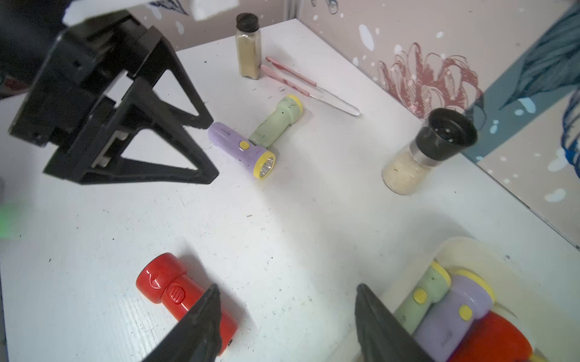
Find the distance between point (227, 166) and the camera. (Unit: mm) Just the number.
349

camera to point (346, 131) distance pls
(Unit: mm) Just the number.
414

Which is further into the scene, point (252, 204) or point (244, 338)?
point (252, 204)

